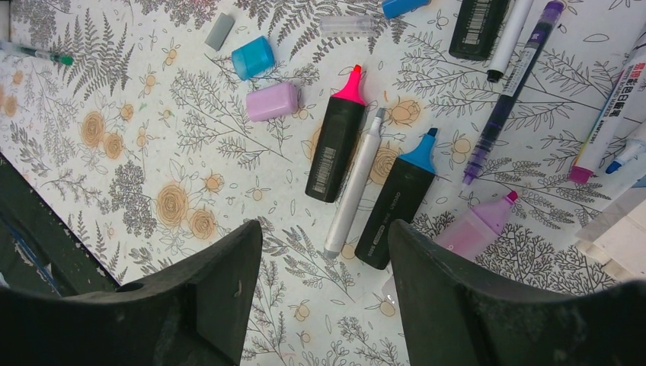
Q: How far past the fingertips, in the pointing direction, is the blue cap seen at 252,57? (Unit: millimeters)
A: 168
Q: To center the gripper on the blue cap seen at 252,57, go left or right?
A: left
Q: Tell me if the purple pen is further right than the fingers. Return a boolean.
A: true
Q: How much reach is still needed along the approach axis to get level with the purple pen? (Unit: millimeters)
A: 96
